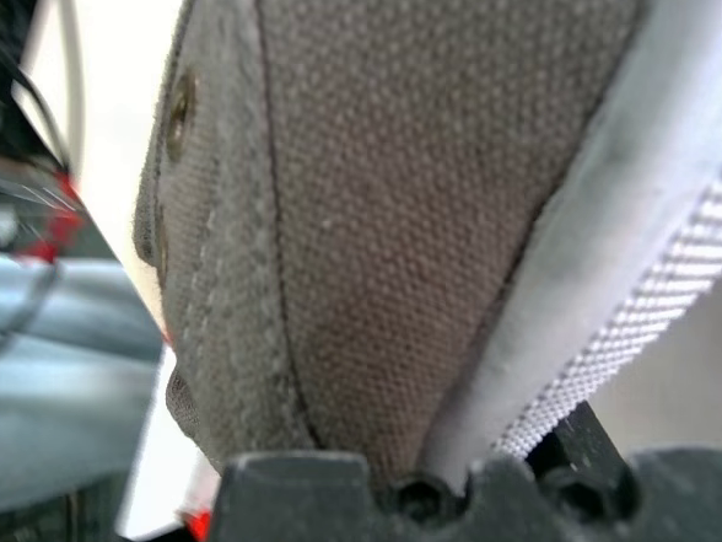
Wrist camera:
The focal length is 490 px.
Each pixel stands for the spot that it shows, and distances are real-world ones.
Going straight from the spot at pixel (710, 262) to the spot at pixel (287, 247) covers 59 millimeters.
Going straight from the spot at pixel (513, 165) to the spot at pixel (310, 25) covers 32 millimeters.
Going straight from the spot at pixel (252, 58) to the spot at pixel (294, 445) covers 59 millimeters.
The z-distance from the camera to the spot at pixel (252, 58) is 68 millimeters.
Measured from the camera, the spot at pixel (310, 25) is 64 millimeters away.
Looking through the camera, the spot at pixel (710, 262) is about 66 millimeters away.
